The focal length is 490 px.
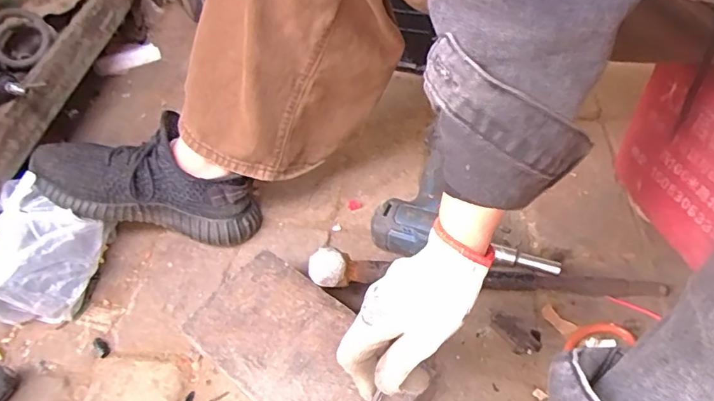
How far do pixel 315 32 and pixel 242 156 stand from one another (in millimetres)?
163

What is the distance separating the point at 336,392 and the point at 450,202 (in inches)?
7.58

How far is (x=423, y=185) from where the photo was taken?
23.38 inches

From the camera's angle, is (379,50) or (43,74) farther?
(43,74)

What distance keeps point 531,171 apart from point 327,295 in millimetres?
238

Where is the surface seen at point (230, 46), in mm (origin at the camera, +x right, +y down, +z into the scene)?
(-123, -150, 482)

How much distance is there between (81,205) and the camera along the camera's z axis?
553 mm

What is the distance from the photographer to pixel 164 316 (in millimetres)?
548

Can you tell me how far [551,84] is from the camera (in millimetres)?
310

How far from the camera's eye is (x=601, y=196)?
0.61m

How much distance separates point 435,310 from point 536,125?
6.18 inches

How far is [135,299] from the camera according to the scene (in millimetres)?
566

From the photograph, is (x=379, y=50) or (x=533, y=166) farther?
(x=379, y=50)

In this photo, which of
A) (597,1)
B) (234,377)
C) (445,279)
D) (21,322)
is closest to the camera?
(597,1)

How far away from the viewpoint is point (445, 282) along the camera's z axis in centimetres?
38.3

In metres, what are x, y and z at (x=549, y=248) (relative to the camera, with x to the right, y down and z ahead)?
(0.223, 0.056, 0.563)

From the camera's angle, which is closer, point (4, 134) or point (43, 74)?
point (4, 134)

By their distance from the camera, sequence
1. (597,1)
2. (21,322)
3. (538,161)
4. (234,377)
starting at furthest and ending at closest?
(21,322), (234,377), (538,161), (597,1)

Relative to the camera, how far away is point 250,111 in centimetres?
49.0

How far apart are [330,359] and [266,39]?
0.964 feet

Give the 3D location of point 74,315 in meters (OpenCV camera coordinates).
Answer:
(-0.316, 0.129, 0.546)

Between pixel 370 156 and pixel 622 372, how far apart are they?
517 mm

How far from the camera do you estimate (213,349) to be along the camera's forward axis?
0.46 m
